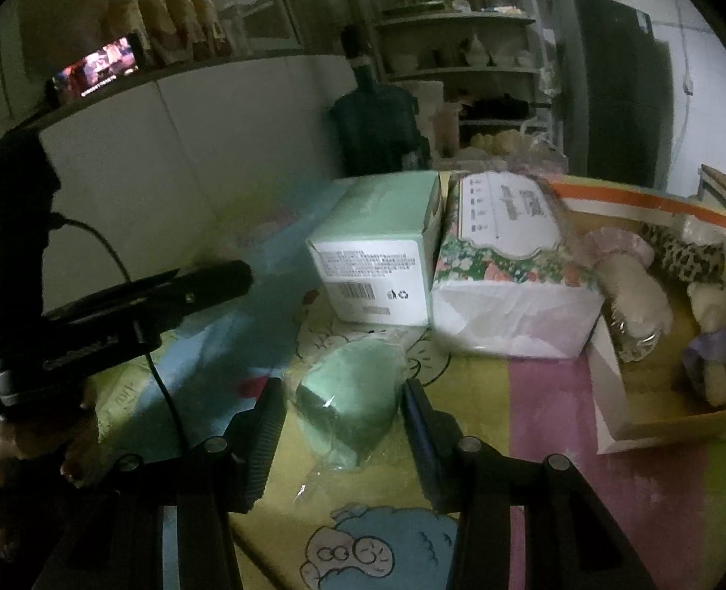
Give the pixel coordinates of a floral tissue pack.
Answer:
(506, 264)

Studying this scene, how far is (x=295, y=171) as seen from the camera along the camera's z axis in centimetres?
67.3

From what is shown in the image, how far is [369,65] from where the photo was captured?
73.1 cm

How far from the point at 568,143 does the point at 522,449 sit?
7.088 feet

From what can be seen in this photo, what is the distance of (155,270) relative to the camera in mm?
328

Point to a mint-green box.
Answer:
(377, 260)

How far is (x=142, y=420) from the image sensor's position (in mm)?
169

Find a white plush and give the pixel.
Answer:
(635, 290)

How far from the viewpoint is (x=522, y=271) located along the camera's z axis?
4.76 inches

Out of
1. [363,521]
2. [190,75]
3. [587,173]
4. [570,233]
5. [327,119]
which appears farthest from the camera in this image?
[587,173]

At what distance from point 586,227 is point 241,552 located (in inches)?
13.25

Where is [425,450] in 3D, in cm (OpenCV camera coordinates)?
(1.8, 4.3, 7.7)

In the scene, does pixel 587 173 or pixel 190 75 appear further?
pixel 587 173

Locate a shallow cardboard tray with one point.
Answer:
(610, 393)

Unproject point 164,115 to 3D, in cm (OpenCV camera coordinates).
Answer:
(-27.8, -26.1, 31.2)

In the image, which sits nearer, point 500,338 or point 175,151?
point 500,338

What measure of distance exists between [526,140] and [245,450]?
1103 millimetres

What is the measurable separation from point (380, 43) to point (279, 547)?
6.904 feet

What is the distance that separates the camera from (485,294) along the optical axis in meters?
0.127

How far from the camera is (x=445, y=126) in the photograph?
3.781 ft

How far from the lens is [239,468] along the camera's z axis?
65 mm
